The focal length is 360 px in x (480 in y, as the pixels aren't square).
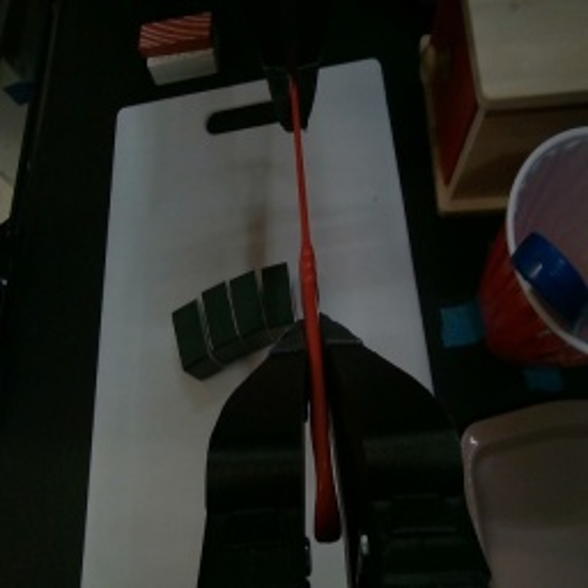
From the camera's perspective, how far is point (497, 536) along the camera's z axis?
243 millimetres

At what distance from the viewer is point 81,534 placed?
0.914ft

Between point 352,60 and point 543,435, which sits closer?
point 543,435

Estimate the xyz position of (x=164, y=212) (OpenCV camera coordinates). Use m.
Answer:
(-0.130, -0.060, 0.353)

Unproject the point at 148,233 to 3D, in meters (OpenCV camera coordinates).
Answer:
(-0.145, -0.045, 0.349)

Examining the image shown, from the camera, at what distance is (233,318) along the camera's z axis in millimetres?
275

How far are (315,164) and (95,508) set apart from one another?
0.291 meters

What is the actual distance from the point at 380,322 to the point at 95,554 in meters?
0.261

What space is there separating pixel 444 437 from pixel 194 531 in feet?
0.827

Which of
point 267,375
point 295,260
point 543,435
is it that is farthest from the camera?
point 295,260

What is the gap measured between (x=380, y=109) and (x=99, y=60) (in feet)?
1.084

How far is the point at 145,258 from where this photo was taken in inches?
13.47

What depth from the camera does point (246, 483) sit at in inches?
2.79

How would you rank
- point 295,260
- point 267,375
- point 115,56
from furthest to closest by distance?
point 115,56 > point 295,260 > point 267,375

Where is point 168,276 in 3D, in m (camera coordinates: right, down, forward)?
(-0.119, -0.012, 0.334)

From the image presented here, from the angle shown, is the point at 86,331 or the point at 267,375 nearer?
the point at 267,375

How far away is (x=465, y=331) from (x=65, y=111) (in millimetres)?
453

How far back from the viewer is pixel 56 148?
392 mm

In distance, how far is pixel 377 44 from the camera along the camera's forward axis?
37.5 centimetres

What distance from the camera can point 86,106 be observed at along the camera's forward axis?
0.404 m

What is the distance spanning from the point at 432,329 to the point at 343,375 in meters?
0.219

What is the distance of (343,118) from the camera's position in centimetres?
35.6

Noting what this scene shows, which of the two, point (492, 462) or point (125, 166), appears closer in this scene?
point (492, 462)
